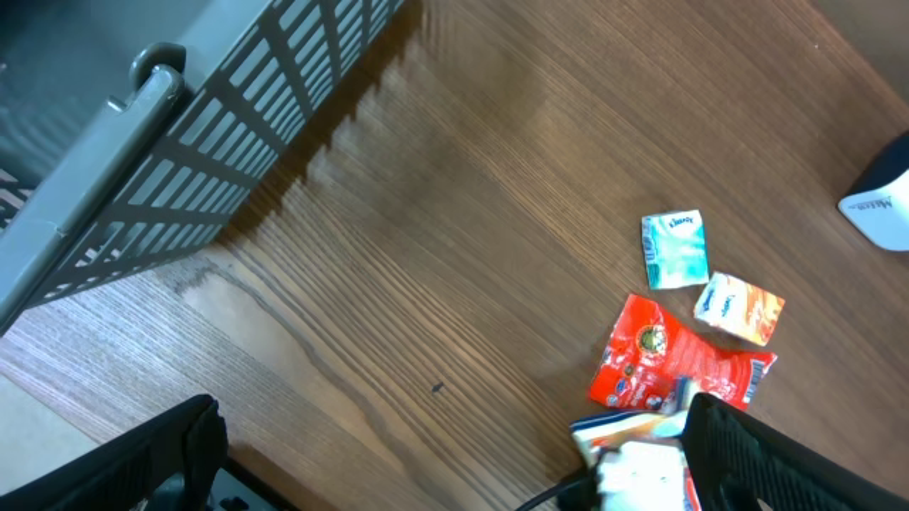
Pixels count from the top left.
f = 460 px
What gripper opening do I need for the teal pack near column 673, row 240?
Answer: Maybe 5.5 cm.
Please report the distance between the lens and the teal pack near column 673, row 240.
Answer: I'd estimate 43.8 cm.
